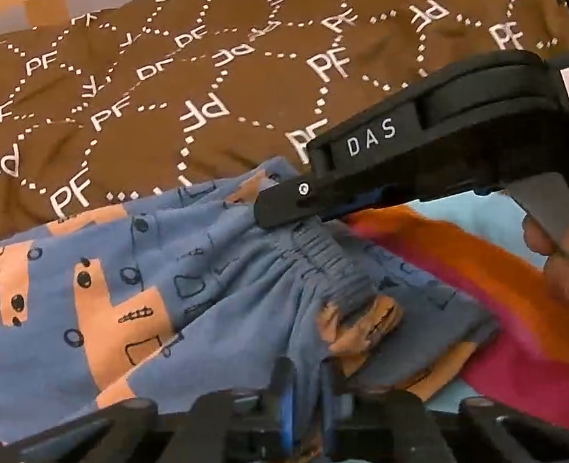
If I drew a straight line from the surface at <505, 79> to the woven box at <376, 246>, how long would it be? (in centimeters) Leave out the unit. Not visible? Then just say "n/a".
n/a
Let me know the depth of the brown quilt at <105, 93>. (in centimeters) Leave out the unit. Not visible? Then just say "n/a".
36.0
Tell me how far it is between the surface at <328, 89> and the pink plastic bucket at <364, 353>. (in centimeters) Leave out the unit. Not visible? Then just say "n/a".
n/a
